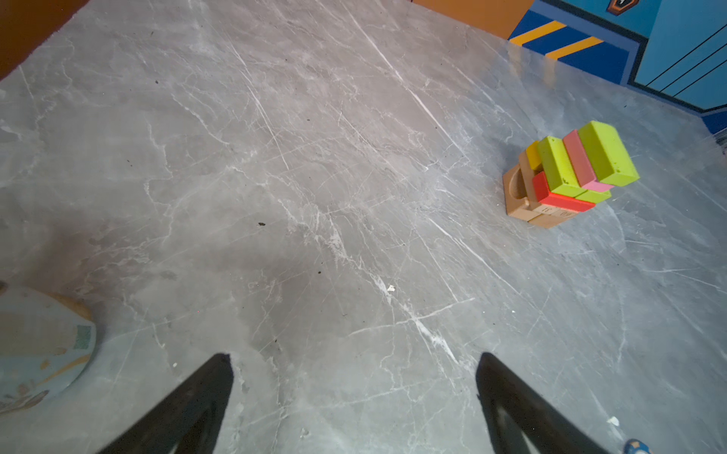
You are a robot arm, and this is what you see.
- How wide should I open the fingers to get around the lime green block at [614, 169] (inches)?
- Approximately 1.4 inches.
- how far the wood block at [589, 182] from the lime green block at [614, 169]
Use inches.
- Approximately 0.8 inches.
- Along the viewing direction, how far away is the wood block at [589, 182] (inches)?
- Approximately 9.8 inches.
